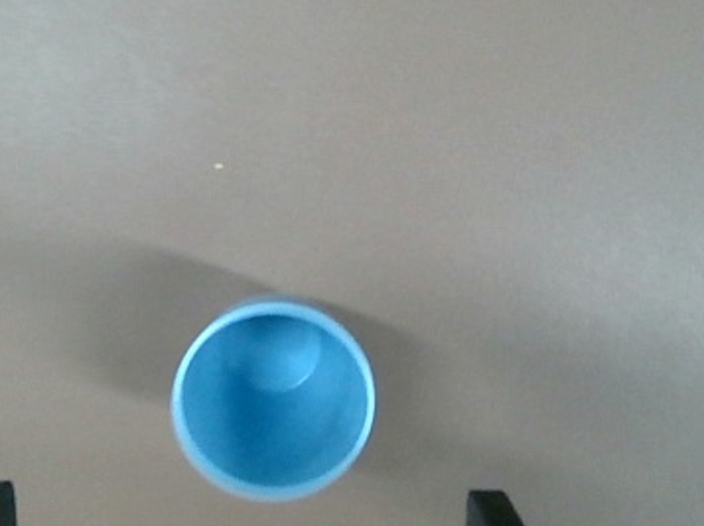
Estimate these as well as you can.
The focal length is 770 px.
Input: Estimate the distance that separates point [667, 10] and the cup located at [273, 398]. I need it in centimeters. Answer in a sentence.
Output: The real-world distance between point [667, 10] and the cup located at [273, 398] is approximately 28.8 centimeters.
Input: For the log: distance between point [200, 83] and point [651, 521]? I need it in centimeters. Answer in a sentence.
Output: The actual distance between point [200, 83] and point [651, 521] is close to 34.1 centimeters.
Input: Would point [115, 312] be more than 23 centimeters from the camera in this shot? (yes/no)
Output: Yes.
